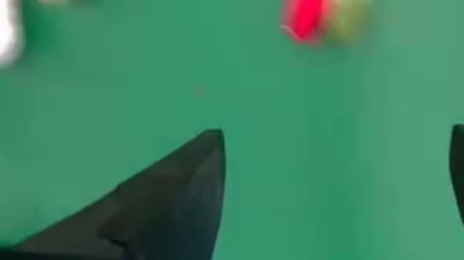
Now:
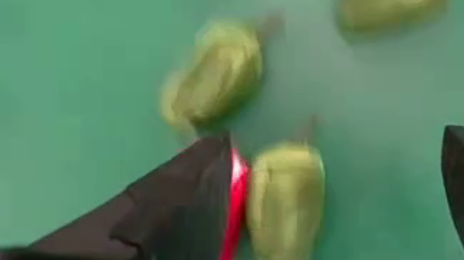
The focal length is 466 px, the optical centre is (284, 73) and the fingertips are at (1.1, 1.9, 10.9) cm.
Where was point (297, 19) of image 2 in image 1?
out of view
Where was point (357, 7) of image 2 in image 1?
out of view
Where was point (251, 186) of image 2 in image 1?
[330, 2]
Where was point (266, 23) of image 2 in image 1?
out of view
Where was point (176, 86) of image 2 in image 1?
out of view
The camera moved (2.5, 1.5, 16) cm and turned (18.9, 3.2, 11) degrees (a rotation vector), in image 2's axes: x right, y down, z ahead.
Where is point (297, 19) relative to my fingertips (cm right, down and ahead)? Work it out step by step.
Match in image 1: out of view, so can't triangulate
Depth: about 16.5 cm
Right of the camera = (x - centre x) * depth / focal length = (297 - 284) * 16.5 / 466 = 0.5 cm
Down from the camera = (y - centre y) * depth / focal length = (19 - 73) * 16.5 / 466 = -1.9 cm
Offset = (right, down, depth) - fingertips = (0.5, -1.9, 16.5) - (1.1, 1.9, 10.9) = (-0.6, -3.8, 5.6) cm
Is that point where the fingertips would close? no
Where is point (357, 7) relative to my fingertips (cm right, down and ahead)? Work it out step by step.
Match in image 1: out of view, so can't triangulate
Depth: about 15.3 cm
Right of the camera = (x - centre x) * depth / focal length = (357 - 284) * 15.3 / 466 = 2.4 cm
Down from the camera = (y - centre y) * depth / focal length = (7 - 73) * 15.3 / 466 = -2.2 cm
Offset = (right, down, depth) - fingertips = (2.4, -2.2, 15.3) - (1.1, 1.9, 10.9) = (1.3, -4.1, 4.4) cm
Is that point where the fingertips would close? no
